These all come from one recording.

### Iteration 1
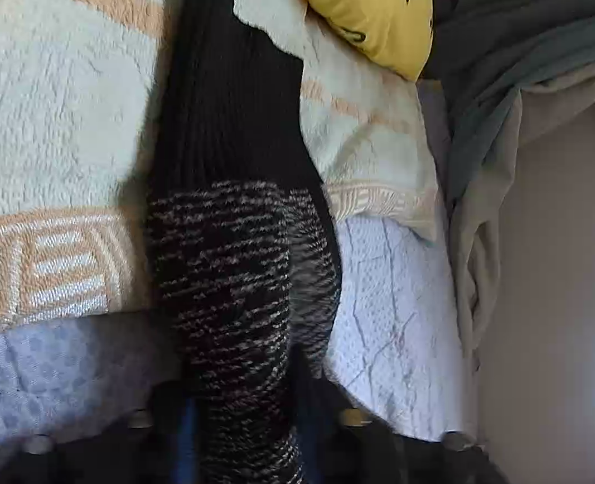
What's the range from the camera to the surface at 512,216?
26in

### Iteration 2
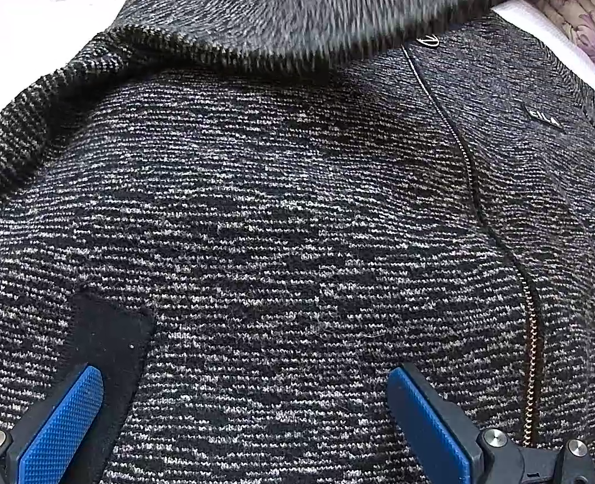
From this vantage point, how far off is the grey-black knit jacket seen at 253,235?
5in
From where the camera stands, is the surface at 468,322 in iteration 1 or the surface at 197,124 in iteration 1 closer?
the surface at 197,124 in iteration 1

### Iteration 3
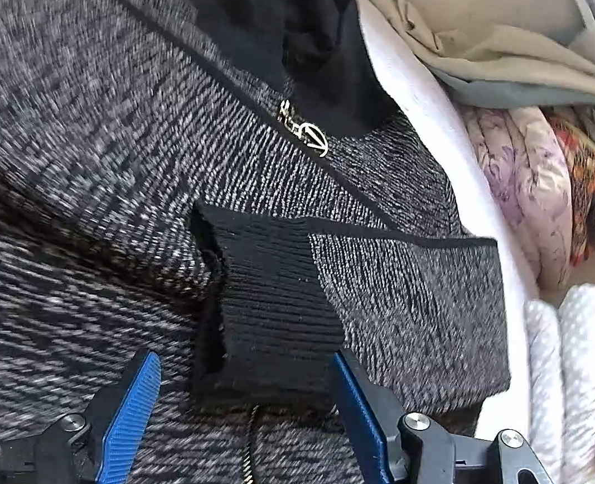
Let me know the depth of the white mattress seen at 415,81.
20in
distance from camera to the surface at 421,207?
12in
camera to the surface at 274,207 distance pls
7in
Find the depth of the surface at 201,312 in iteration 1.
3in
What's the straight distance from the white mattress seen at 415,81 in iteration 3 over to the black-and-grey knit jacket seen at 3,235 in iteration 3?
23in
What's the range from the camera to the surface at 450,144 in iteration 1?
23in
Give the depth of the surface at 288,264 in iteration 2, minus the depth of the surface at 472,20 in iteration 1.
-17in
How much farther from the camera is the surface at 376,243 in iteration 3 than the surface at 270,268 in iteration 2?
5in
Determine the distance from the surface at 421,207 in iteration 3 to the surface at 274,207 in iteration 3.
7in
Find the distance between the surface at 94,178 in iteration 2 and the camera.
5in
